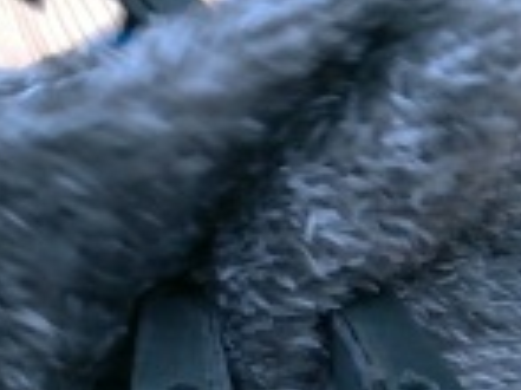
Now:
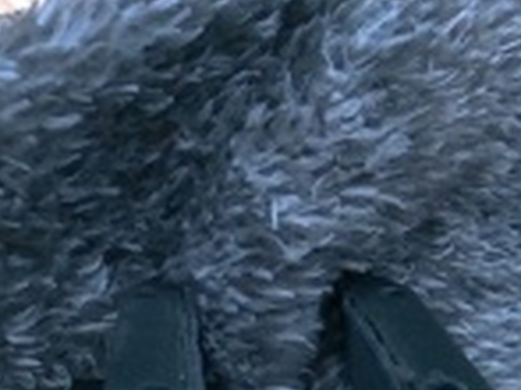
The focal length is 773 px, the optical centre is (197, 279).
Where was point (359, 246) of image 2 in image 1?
moved
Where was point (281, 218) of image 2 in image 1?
moved
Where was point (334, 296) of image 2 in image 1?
moved
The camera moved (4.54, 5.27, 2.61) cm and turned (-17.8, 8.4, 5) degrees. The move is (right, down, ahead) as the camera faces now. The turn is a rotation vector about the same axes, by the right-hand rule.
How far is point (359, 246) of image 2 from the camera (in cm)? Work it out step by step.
Match in image 1: it moved, so can't triangulate
Depth ≈ 9.4 cm
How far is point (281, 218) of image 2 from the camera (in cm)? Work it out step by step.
Match in image 1: it moved, so can't triangulate
Depth ≈ 9.1 cm
